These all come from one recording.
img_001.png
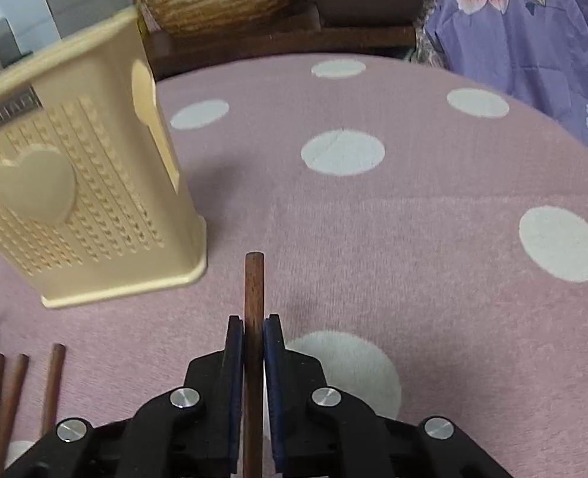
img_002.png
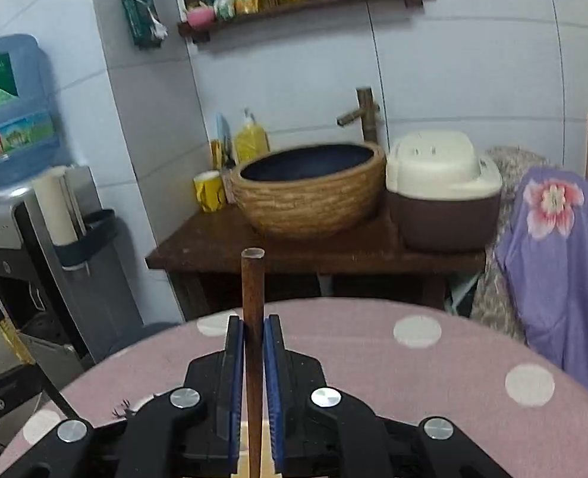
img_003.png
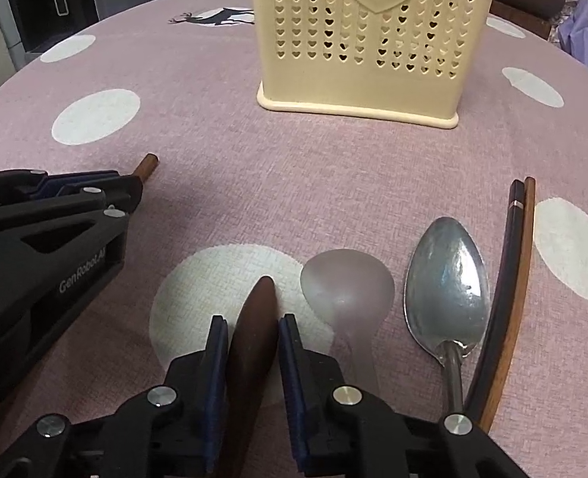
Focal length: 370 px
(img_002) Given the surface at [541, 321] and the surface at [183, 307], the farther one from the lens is the surface at [183, 307].
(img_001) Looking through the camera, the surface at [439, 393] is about 6 inches away.
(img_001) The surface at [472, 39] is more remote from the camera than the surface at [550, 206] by 12 inches.
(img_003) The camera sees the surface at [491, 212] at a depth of 7 inches.
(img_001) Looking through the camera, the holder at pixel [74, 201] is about 6 inches away.
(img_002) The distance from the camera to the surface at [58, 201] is 27 inches.
